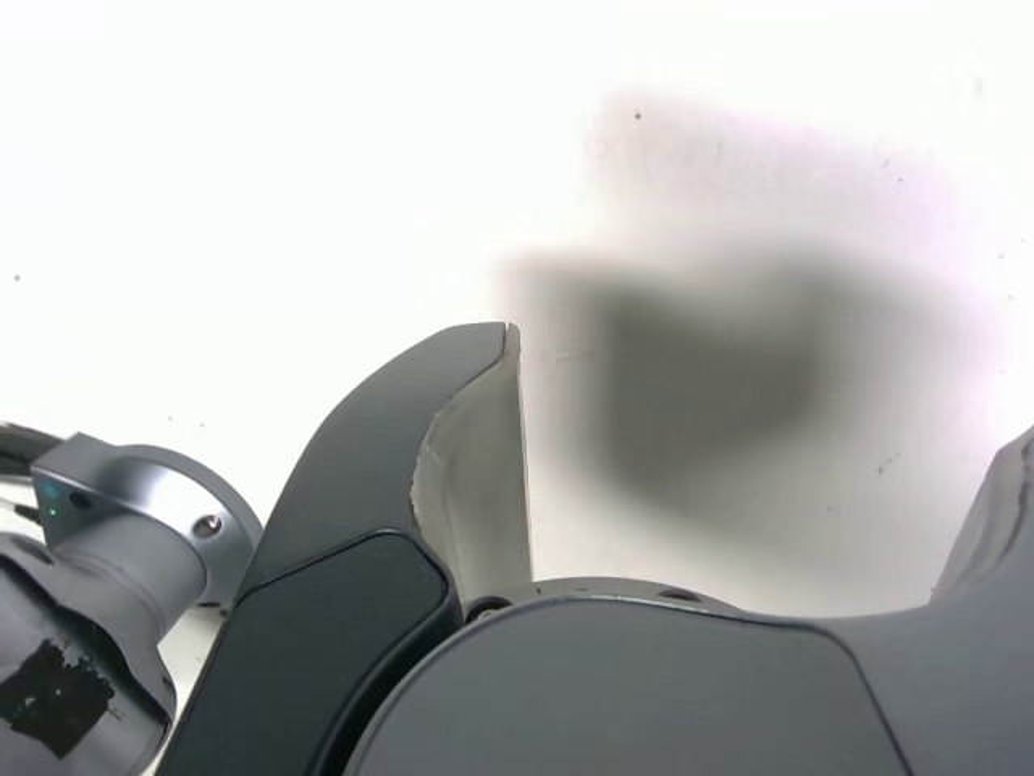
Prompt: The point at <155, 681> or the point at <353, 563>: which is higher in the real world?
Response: point at <353, 563>

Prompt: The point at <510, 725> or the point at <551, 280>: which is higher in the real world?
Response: point at <510, 725>

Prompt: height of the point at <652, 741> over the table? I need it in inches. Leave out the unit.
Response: 7.3

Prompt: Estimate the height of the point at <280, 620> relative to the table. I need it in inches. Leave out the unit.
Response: 7.0

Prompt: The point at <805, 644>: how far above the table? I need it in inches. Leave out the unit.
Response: 6.9

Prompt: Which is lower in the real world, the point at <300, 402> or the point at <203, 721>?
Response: point at <300, 402>

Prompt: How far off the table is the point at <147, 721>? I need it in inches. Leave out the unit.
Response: 3.4

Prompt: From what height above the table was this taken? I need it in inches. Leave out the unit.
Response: 8.5

